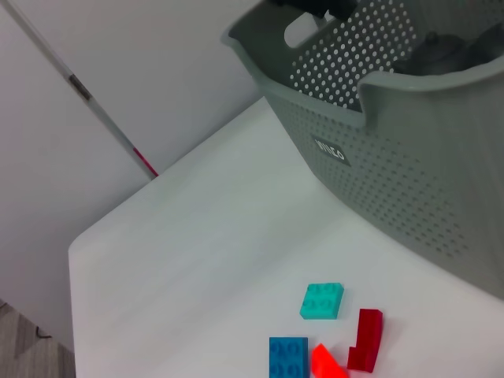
### Taking the grey perforated storage bin at (x=412, y=157) as the starting point, is the teal block at (x=323, y=298) up or down in the frame?
Options: down | up
down

### Is the teal block at (x=323, y=298) sitting left or right of the grey perforated storage bin at (x=412, y=157) in the photo?
Options: right | left
left

### Would you say the grey perforated storage bin at (x=412, y=157) is farther from the viewer than the teal block at (x=323, y=298), or closer to the viewer?
Options: closer | farther
closer

### Is the teal block at (x=323, y=298) too wide to fit between gripper fingers that open to 2cm?
Options: No | Yes
Yes

